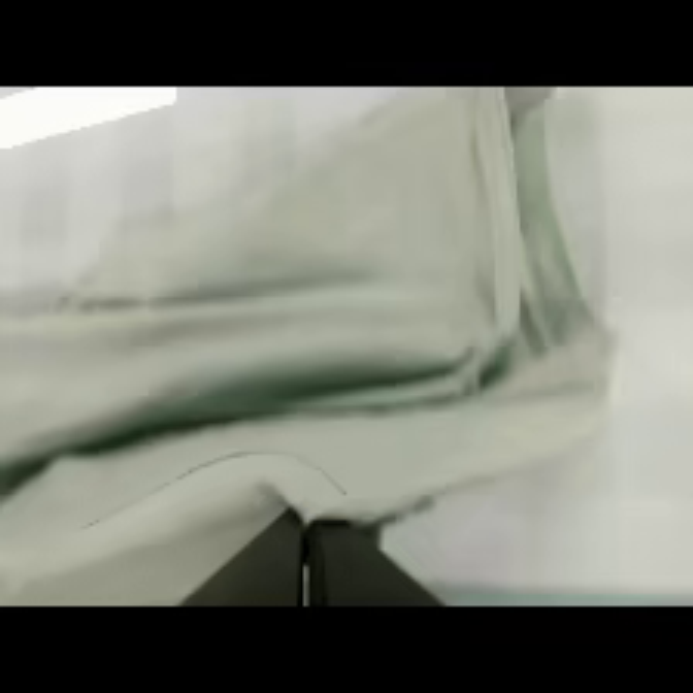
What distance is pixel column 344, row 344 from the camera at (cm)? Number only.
34.3
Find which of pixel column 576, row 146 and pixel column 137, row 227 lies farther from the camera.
pixel column 137, row 227
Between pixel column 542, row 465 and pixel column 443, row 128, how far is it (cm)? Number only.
17.3
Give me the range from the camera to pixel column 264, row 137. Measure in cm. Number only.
40.5
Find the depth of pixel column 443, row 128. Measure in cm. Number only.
35.6
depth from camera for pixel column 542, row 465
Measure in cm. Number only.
32.8
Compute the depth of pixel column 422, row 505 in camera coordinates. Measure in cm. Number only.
34.5
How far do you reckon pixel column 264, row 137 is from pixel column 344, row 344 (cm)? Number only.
14.3
